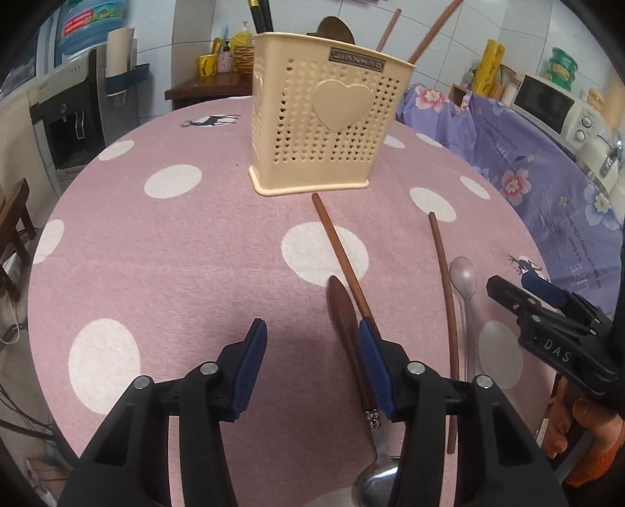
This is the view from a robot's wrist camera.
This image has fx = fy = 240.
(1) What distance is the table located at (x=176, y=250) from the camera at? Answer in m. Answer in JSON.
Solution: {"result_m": 0.169}
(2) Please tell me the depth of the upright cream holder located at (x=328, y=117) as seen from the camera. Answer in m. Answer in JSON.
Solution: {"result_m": 0.179}
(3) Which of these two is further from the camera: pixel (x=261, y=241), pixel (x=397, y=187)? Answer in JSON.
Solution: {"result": "pixel (x=397, y=187)"}
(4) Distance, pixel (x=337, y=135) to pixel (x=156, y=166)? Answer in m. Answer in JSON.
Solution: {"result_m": 0.226}
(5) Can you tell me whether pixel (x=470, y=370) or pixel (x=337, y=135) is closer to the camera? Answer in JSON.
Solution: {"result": "pixel (x=470, y=370)"}
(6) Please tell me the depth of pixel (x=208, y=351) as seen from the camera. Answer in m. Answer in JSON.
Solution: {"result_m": 0.128}
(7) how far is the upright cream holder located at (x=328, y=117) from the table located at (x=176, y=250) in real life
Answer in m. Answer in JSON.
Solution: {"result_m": 0.168}
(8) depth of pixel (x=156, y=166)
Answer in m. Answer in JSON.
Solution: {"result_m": 0.239}
